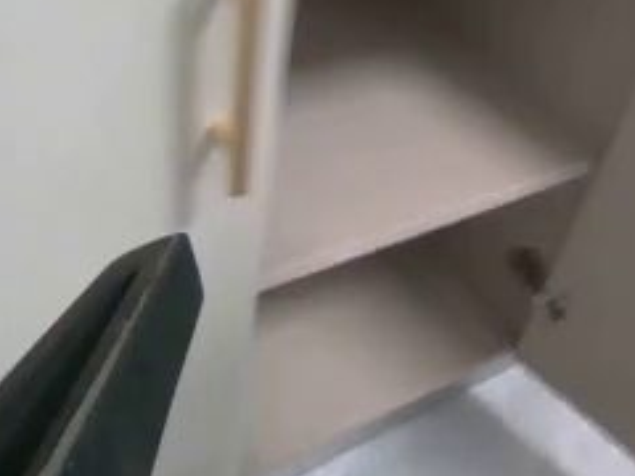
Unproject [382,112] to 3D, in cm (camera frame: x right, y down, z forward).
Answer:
(6.3, -11.8, 81.9)

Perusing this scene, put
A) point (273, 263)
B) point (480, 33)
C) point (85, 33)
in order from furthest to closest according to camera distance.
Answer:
point (480, 33)
point (273, 263)
point (85, 33)

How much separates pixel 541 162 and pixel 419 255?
292 millimetres

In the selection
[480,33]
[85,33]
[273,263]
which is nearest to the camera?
[85,33]

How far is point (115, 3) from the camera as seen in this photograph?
40.3 cm

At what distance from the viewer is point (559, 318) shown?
909 mm

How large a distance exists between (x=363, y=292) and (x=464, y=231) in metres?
0.14

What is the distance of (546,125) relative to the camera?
838 mm

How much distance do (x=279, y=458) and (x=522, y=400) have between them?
0.38 meters

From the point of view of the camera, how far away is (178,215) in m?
0.52

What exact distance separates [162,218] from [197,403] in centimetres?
21.1

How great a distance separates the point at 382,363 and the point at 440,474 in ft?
0.52

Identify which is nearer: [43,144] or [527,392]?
[43,144]

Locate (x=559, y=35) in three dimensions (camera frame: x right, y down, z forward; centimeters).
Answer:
(22.9, -19.1, 79.8)

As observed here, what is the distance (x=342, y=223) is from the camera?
2.293 ft

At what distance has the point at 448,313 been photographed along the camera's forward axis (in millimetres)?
1012

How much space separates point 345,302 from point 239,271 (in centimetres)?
41.2

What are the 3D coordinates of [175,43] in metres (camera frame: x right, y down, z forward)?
(-0.066, -0.093, 0.437)

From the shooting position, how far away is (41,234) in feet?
1.55

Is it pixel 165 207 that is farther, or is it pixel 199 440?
pixel 199 440

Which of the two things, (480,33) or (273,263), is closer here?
(273,263)

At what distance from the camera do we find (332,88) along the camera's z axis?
83.5cm

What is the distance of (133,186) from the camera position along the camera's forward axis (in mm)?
488
